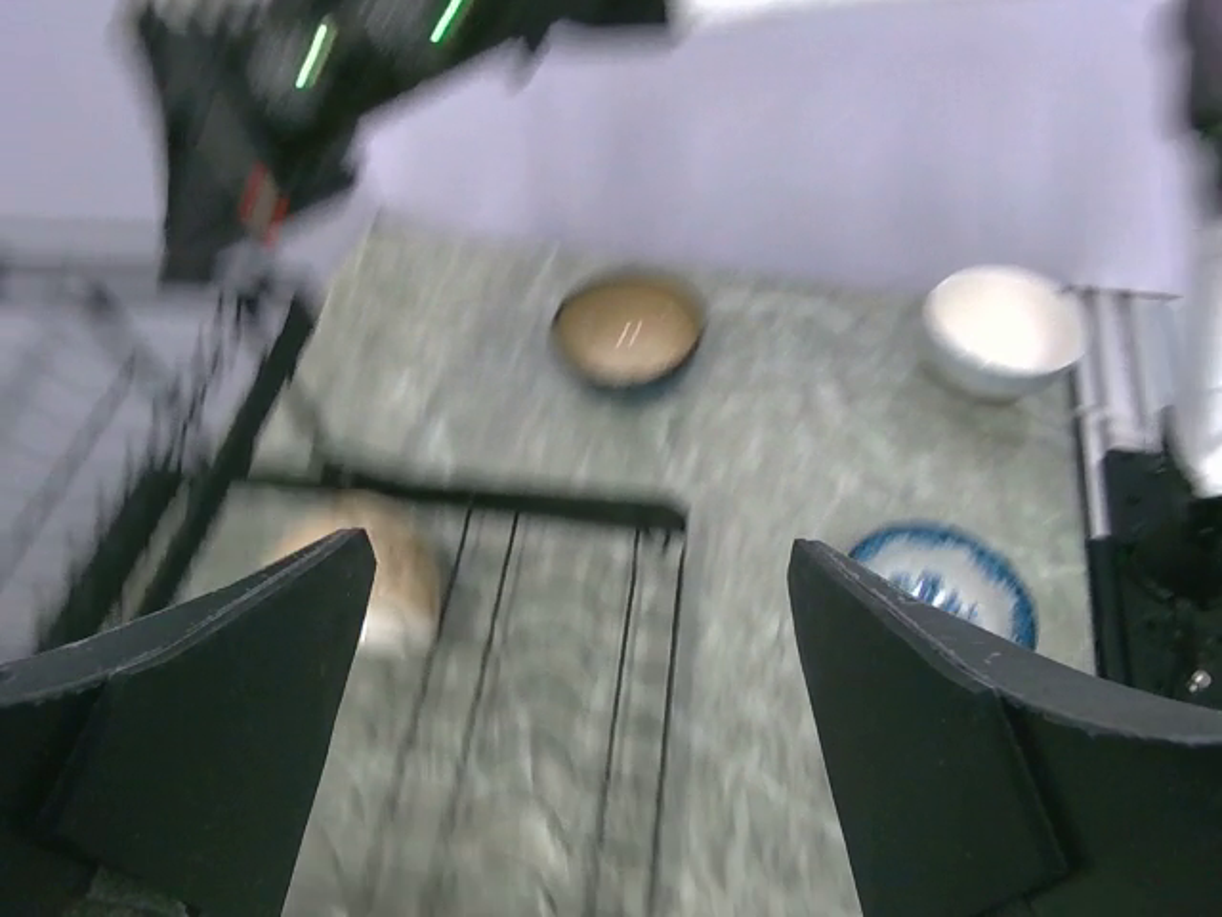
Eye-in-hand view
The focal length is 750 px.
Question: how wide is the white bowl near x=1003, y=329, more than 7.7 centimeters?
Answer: Yes.

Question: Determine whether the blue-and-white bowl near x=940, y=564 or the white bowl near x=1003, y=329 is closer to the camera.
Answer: The blue-and-white bowl.

